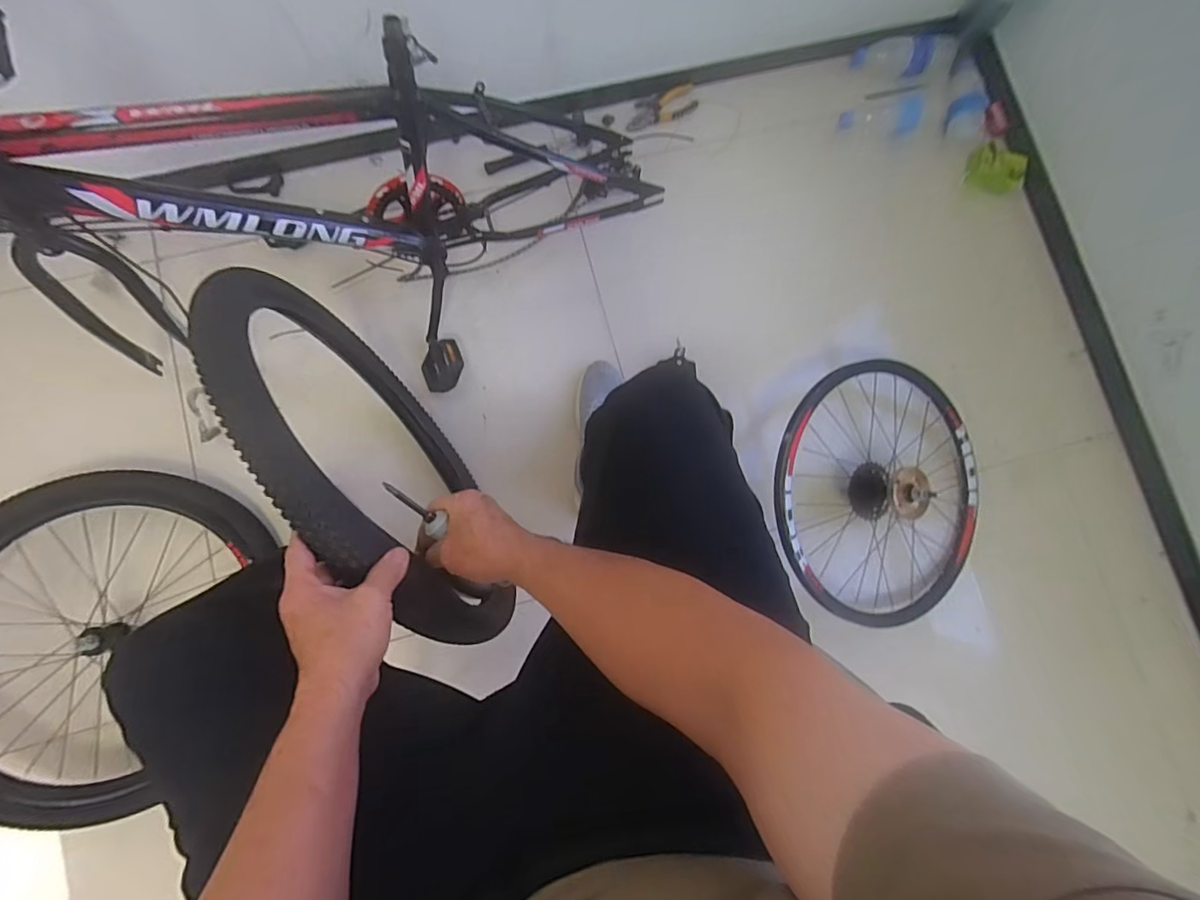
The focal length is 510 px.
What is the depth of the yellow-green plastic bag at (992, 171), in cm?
101.2
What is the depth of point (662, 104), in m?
1.010
